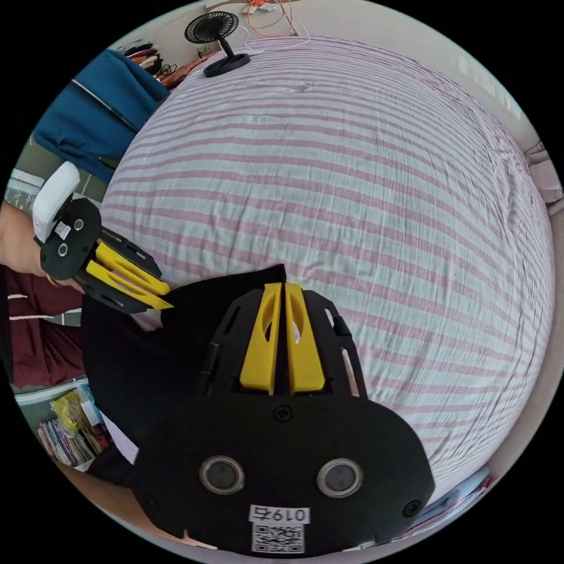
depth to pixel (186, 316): 0.235 m
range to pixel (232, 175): 0.230 m
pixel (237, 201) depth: 0.228 m
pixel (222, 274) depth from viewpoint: 0.231 m
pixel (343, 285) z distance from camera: 0.205 m
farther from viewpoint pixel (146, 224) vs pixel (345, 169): pixel (146, 224)
